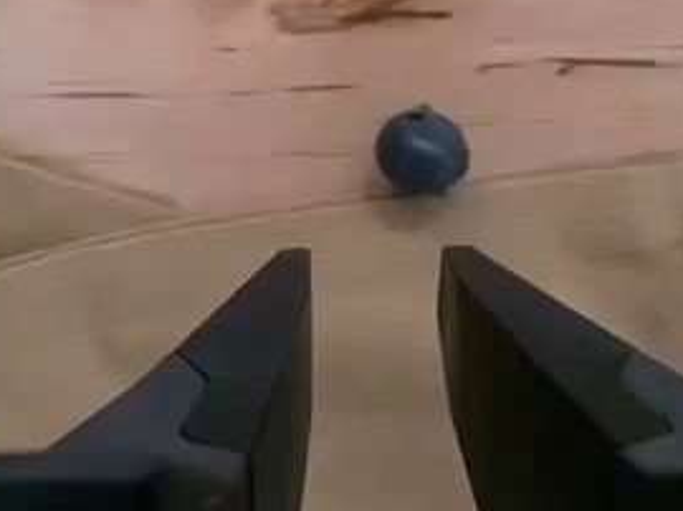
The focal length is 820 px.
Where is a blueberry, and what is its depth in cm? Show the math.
Pixel: (418, 153)
Endpoints: (380, 173), (462, 133)
Size in pixels = √((462 − 380)² + (173 − 133)²) = 91 px
Actual size ≈ 1.5 cm
Distance = focal length × actual size / size in pixels = 820 × 1.5 / 91 = 13.5 cm
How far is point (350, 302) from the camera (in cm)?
14.6
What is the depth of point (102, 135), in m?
0.15
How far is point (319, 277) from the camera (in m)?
0.15
